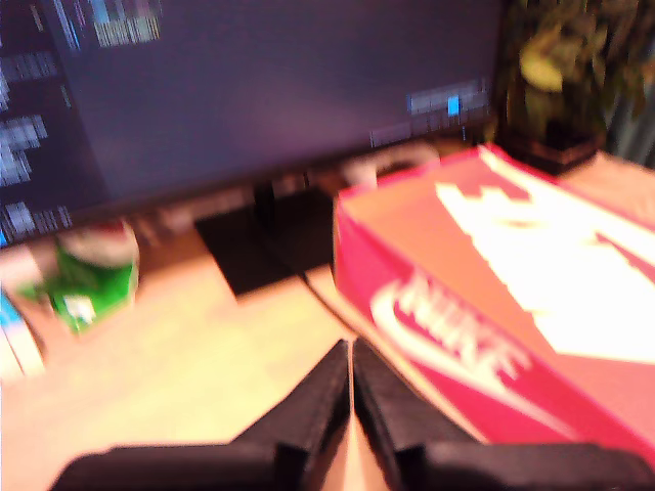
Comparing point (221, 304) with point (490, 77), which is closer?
point (221, 304)

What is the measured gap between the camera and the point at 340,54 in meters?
0.444

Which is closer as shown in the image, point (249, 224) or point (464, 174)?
point (464, 174)

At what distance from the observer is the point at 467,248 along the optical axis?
36.0cm

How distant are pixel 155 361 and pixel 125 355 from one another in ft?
0.096

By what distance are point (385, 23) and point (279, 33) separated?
111mm

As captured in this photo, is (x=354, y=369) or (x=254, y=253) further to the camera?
(x=254, y=253)

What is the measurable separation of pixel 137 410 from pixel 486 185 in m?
0.360

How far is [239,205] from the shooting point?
0.589 meters

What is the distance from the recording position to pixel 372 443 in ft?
0.318

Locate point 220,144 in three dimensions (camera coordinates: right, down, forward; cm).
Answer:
(-11.0, -10.3, 43.0)

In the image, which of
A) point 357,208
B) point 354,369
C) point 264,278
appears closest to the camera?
point 354,369

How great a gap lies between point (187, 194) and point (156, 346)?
0.143m

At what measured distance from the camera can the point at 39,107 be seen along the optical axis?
0.346 m

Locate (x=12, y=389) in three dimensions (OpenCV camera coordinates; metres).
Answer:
(-0.275, 0.114, 0.392)

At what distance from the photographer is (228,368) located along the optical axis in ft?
1.343

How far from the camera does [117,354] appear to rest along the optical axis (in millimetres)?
420

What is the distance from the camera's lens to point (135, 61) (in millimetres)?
362

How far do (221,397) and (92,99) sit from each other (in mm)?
259

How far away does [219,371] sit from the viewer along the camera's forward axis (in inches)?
16.00

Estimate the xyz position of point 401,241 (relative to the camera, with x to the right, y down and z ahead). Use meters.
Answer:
(0.050, -0.010, 0.366)

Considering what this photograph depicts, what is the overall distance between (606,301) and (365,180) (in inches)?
14.42

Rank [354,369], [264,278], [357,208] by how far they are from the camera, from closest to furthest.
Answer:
[354,369] < [357,208] < [264,278]
